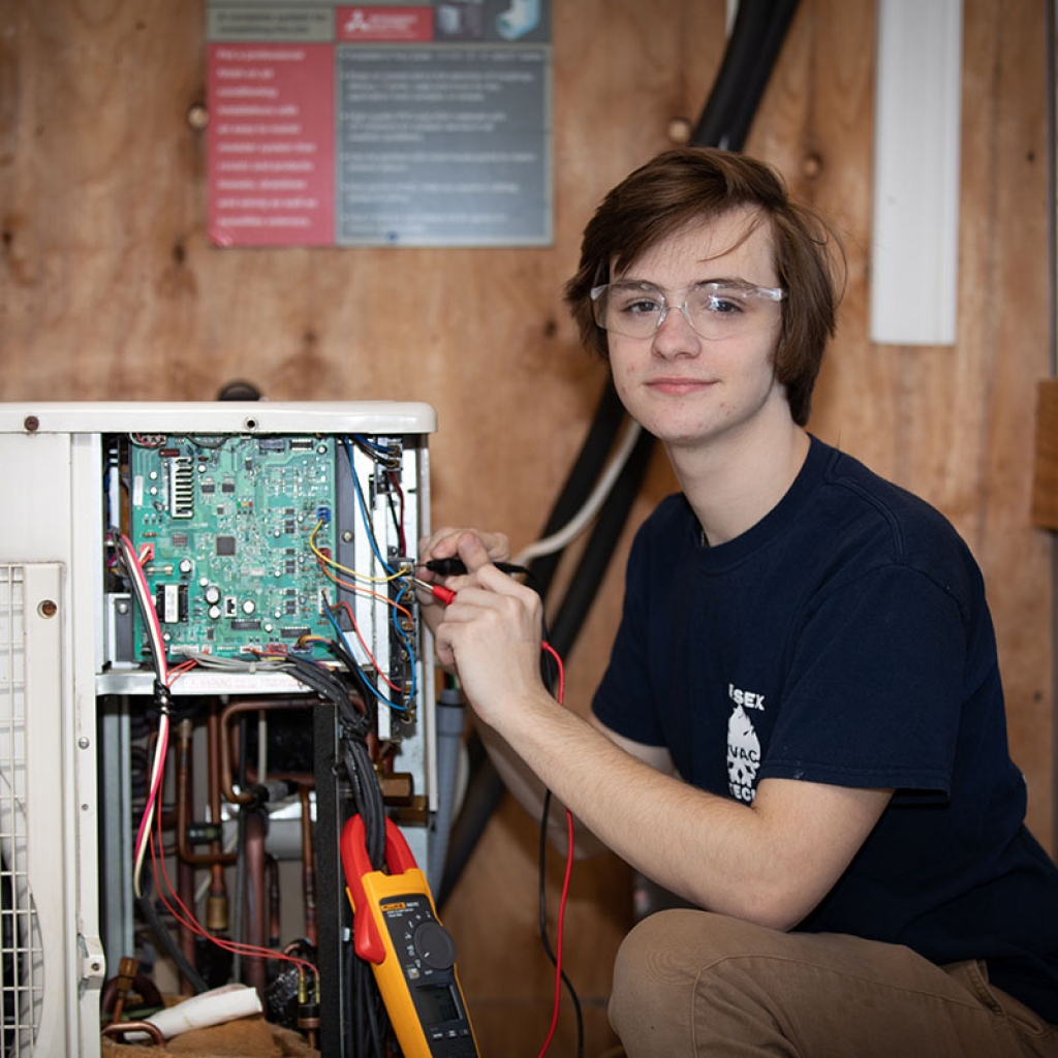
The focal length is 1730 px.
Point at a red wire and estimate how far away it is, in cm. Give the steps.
Position in the image: (196, 927)
Opposite edges: (150, 860), (317, 975)
Apparent size = sqrt((317 - 150)^2 + (975 - 860)^2) = 203 px
True size: about 17.1 cm
Depth = focal length * true size / apparent size = 1730 * 17.1 / 203 = 145.7 cm
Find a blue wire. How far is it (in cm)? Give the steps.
Position in the image: (385, 568)
Opposite edges: (353, 435), (404, 708)
Apparent size = sqrt((404 - 353)^2 + (708 - 435)^2) = 278 px
True size: about 22.2 cm
Depth = focal length * true size / apparent size = 1730 * 22.2 / 278 = 138.2 cm
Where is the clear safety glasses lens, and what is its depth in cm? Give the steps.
Position in the image: (695, 308)
Opposite edges: (593, 306), (778, 308)
Apparent size = sqrt((778 - 593)^2 + (308 - 306)^2) = 185 px
True size: about 14.6 cm
Depth = focal length * true size / apparent size = 1730 * 14.6 / 185 = 136.5 cm
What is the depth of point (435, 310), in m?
1.791
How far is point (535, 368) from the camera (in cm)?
180.4
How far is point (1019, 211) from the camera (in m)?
1.816
